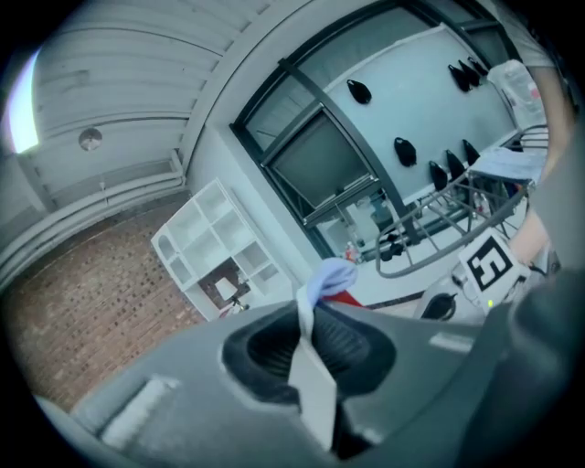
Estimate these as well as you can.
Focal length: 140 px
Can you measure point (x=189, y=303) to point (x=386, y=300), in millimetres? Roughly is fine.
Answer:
2053
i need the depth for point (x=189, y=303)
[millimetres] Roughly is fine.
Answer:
1229
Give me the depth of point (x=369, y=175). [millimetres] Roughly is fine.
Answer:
1042
